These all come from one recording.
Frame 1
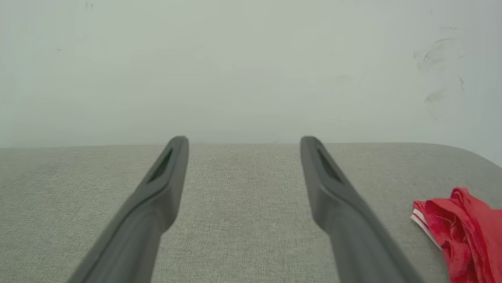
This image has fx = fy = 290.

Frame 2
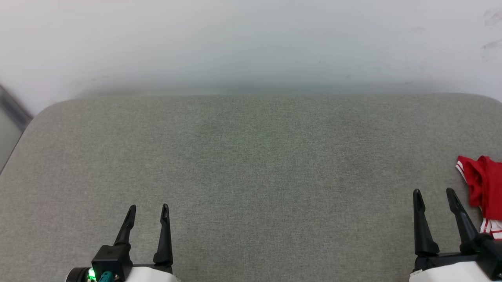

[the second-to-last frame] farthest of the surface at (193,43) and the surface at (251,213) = The surface at (193,43)
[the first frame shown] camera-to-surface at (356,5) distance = 22.2 in
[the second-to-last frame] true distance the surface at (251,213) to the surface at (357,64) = 17.5 in
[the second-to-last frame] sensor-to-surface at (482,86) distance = 24.3 in
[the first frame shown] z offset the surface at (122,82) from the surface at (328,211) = 23.1 in
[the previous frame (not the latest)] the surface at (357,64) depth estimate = 24.2 in
